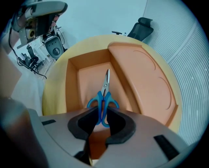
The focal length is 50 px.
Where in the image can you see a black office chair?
(141, 26)

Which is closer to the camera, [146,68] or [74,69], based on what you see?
[146,68]

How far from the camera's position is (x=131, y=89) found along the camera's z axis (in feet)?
0.304

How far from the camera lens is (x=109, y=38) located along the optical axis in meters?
0.325

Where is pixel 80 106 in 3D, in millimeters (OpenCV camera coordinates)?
(-69, 66, 125)

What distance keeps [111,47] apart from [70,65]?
0.471ft

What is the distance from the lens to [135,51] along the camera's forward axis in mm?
137

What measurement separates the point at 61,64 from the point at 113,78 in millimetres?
257

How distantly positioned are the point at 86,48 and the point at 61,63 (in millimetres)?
158

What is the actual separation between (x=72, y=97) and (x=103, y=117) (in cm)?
9.1

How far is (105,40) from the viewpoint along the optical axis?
297 millimetres

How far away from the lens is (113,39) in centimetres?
31.4

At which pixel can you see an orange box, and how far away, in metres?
(70, 82), 0.122 metres

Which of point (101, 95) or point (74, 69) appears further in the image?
point (74, 69)

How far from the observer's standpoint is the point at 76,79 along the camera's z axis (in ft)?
0.508

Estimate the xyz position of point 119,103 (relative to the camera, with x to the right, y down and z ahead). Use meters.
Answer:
(0.041, 0.055, 0.123)

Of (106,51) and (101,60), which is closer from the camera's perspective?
(106,51)

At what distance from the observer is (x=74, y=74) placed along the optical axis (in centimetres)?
15.0

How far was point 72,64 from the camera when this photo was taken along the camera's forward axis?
149mm

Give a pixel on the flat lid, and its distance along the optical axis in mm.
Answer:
(141, 70), 105 mm
